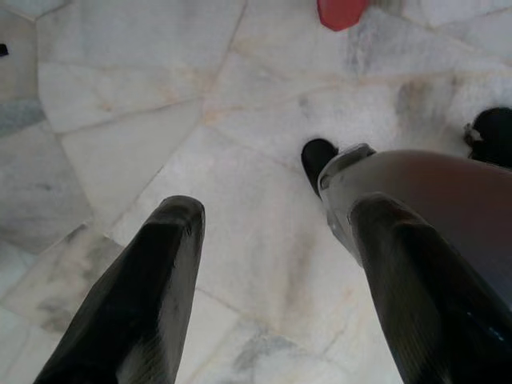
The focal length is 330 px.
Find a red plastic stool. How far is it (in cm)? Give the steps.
Position in the image: (340, 15)
Opposite edges: (319, 15), (361, 15)
Apparent size = 361 - 319 = 42 px
Physical size ≈ 7.1 cm
Depth = focal length × physical size / apparent size = 330 × 7.1 / 42 = 55.8 cm
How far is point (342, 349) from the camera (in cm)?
65.1
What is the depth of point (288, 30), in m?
0.59
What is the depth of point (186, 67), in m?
0.62
